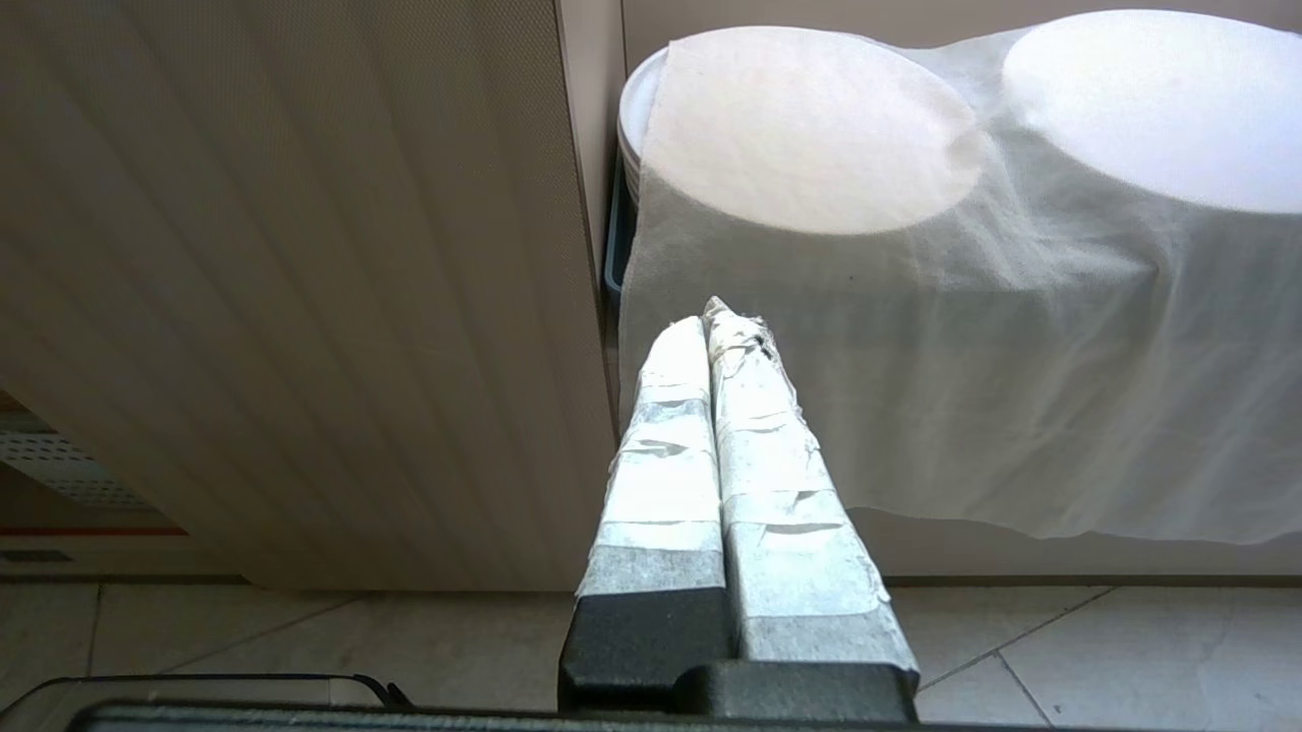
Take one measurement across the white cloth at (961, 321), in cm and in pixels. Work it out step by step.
True span ≈ 38.1 cm
Edges: (961, 43), (961, 517)
Apparent span = 517 - 43 = 474 px
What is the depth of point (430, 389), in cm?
42.3
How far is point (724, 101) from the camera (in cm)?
43.5
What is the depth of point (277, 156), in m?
0.29
